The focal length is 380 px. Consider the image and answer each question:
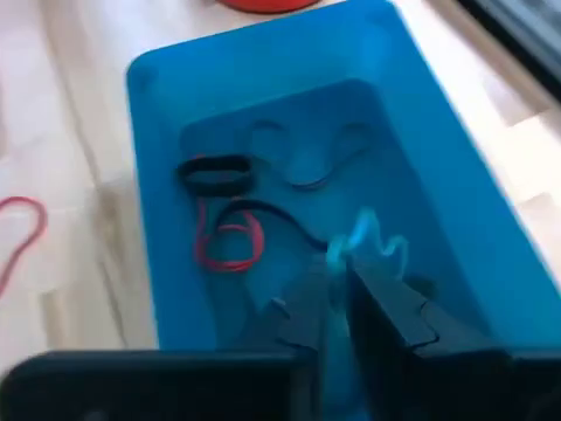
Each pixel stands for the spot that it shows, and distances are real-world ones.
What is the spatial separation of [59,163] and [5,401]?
31.8 centimetres

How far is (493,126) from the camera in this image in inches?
11.03

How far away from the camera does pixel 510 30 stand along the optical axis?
0.986ft

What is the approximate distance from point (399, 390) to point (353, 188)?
0.696ft

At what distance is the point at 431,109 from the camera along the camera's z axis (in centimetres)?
23.4

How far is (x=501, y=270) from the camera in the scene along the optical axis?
20.2cm

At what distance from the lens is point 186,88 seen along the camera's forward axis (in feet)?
0.94

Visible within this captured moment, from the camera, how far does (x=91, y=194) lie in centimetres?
29.7

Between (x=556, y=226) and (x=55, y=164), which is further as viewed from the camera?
(x=55, y=164)

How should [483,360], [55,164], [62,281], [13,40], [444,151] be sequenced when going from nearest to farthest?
[483,360], [444,151], [62,281], [55,164], [13,40]

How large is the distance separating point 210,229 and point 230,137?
0.08m

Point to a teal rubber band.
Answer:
(361,239)

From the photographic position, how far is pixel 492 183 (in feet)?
0.64

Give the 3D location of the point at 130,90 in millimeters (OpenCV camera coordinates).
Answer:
(-95, -76, 248)

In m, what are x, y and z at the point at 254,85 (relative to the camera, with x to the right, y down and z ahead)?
(-0.020, -0.097, 0.298)

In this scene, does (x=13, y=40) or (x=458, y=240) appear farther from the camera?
(x=13, y=40)

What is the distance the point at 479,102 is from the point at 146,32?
0.30 metres

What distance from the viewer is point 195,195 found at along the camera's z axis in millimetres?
281
